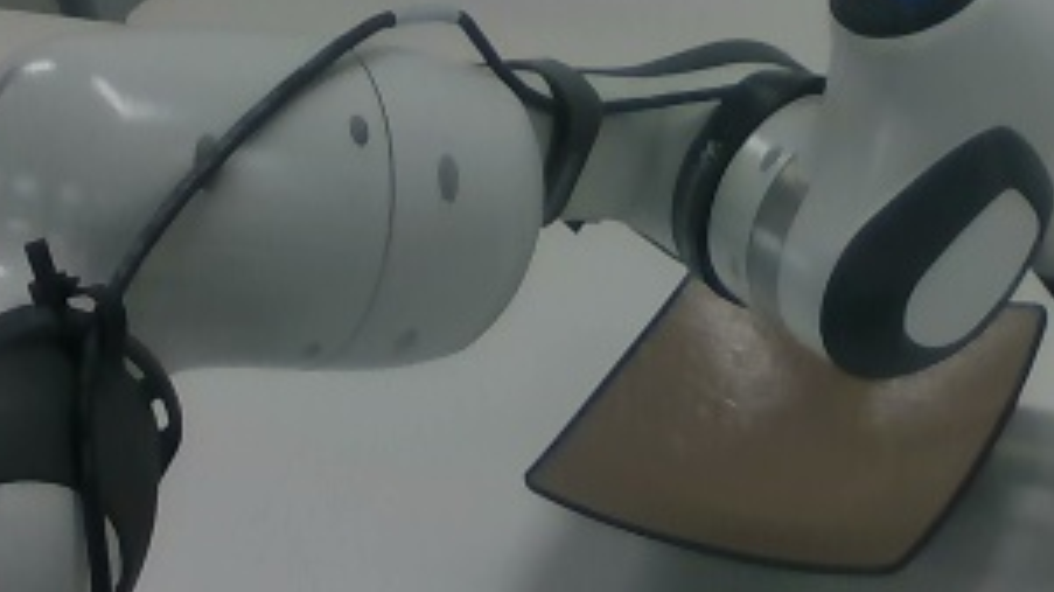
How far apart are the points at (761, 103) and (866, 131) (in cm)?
7.1
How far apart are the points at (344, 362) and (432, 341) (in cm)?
2.8
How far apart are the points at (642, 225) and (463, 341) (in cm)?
20.7
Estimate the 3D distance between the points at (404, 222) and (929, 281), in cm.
24.0
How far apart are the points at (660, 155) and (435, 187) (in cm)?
23.0
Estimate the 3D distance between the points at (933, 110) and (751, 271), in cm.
10.0
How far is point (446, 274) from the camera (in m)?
0.66
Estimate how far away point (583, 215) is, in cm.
86.3
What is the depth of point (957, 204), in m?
0.80
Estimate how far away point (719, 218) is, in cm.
85.0
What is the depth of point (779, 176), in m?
0.83
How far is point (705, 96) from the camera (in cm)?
87.3
